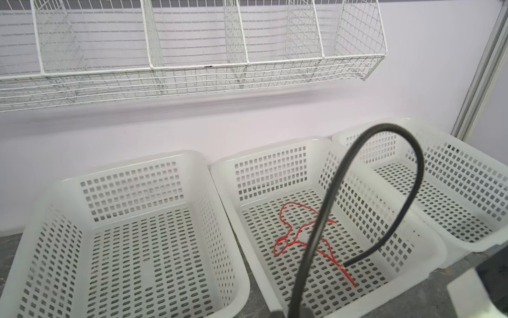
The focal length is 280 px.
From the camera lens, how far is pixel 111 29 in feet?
1.519

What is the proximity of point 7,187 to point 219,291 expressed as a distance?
43.6cm

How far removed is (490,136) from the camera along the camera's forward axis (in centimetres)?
68.2

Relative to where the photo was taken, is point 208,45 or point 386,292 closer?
point 386,292

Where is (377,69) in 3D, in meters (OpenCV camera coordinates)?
(0.283, -0.188, 0.605)

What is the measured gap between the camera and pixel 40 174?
558mm

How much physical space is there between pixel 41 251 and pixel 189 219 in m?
0.222

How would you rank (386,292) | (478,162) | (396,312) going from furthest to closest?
(478,162), (396,312), (386,292)

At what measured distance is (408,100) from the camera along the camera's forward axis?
2.196ft

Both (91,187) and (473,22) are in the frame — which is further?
(473,22)

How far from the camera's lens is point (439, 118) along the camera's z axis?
72.5 centimetres

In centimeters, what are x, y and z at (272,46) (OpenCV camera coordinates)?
(4.0, -19.7, 52.8)

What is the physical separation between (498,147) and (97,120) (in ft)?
3.064

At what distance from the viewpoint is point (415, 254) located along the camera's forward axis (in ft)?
1.290

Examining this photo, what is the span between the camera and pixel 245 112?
1.934 feet

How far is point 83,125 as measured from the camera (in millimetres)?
533

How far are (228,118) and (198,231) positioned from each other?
22.0 centimetres

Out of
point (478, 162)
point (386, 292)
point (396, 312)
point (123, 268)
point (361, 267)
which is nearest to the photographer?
point (386, 292)

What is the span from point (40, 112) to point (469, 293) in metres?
0.614

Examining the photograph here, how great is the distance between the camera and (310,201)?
1.922ft

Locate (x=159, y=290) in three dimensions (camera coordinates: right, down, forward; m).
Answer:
(-0.145, 0.194, 0.448)

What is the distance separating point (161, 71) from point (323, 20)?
1.073ft

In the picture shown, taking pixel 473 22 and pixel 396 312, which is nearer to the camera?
pixel 396 312
